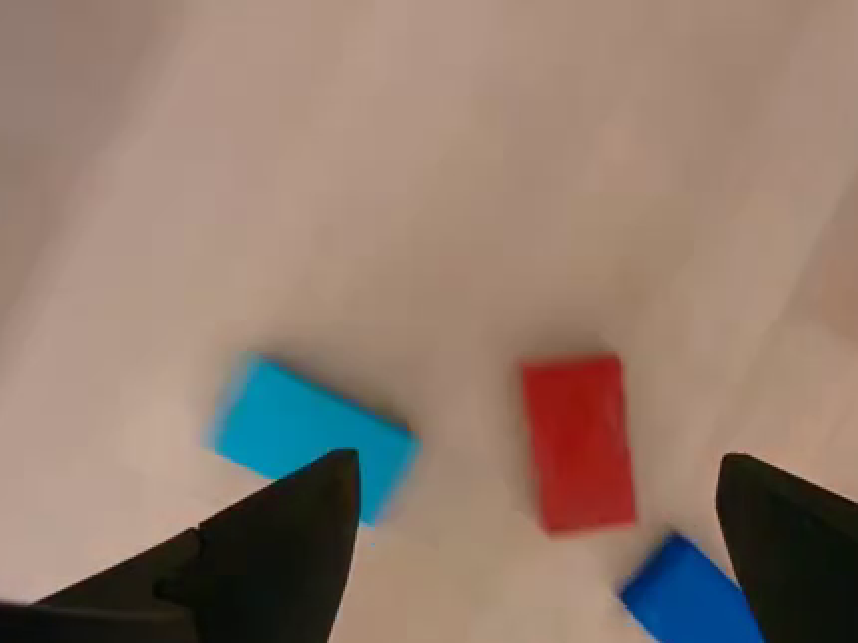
### Could the fingertips reach the light-blue block at (312, 432) by traveling at most 18 cm in a straight line? Reply YES or NO.
YES

### In the camera image, which side of the red block at (577, 444) is the gripper on: left or right?
left

### Looking at this image, if the gripper moves 6.3 cm forward, will the fingertips stop short of the red block at (577, 444)? Reply YES or NO.
YES

